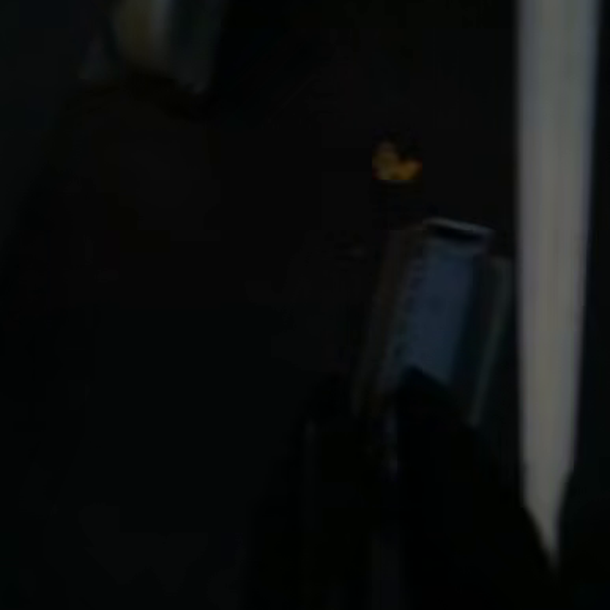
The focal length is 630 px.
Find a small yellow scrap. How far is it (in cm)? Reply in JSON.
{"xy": [396, 171], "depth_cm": 57.6}
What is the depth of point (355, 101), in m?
0.546
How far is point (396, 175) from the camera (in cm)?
57.7
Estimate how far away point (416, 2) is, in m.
0.517
